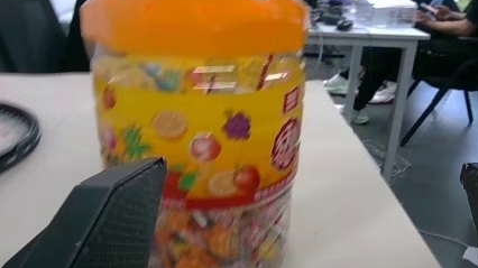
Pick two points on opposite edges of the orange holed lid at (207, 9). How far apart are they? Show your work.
Real span ≈ 13.2 cm
Edges: (82, 5), (308, 13)
Span in pixels = √((308 − 82)² + (13 − 5)²) = 226 px
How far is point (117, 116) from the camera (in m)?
0.253
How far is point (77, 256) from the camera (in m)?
0.061
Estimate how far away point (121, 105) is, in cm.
24.9
